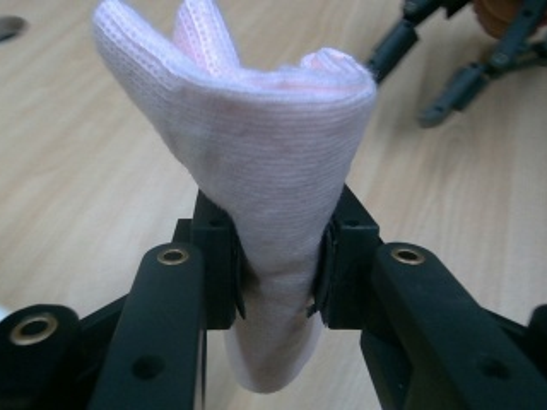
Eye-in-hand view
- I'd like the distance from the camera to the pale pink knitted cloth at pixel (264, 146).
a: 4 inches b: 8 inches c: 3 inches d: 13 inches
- c
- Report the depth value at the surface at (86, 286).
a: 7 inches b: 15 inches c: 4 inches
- a
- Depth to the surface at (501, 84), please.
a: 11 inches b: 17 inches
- a
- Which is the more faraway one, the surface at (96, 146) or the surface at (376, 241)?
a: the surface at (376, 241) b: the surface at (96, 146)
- b
